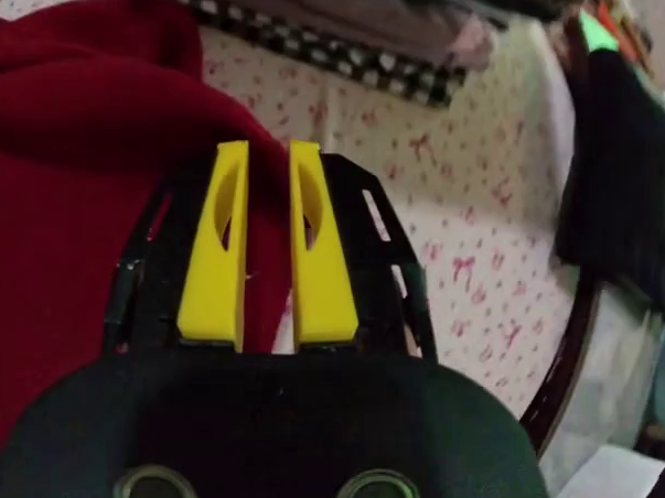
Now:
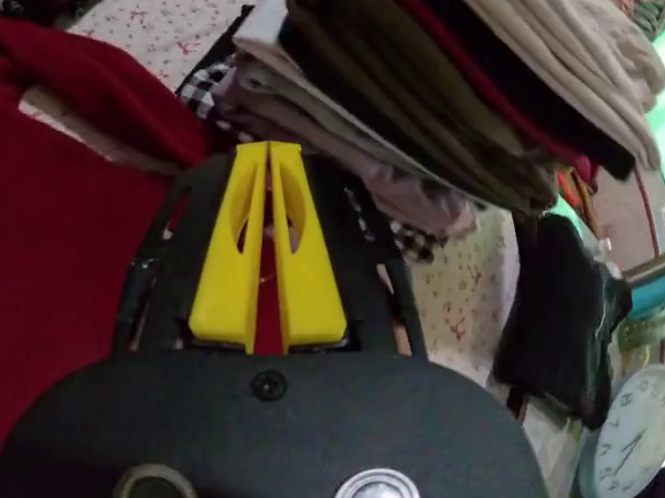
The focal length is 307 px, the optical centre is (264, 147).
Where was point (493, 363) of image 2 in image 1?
[554, 236]
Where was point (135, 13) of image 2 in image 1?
out of view
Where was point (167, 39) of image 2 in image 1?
out of view
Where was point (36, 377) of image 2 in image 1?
[12, 285]
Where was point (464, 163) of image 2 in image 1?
out of view
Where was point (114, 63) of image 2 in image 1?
moved
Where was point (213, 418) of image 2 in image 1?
on the gripper
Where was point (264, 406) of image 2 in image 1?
on the gripper
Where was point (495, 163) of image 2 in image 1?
out of view
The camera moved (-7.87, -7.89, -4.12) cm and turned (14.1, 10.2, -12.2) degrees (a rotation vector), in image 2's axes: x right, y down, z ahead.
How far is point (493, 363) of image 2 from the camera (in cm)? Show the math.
In image 1: (554, 236)
Lens distortion: too large to triangulate
Estimated depth ≈ 28.8 cm
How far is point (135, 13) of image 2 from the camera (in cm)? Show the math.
In image 1: out of view, so can't triangulate
Estimated depth ≈ 39.5 cm
